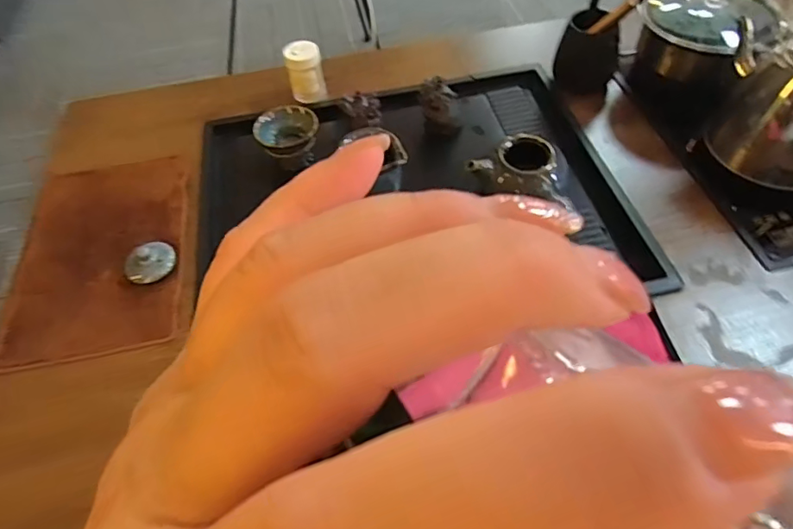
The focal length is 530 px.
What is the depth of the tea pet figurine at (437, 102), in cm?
67.1
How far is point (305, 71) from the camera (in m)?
0.70
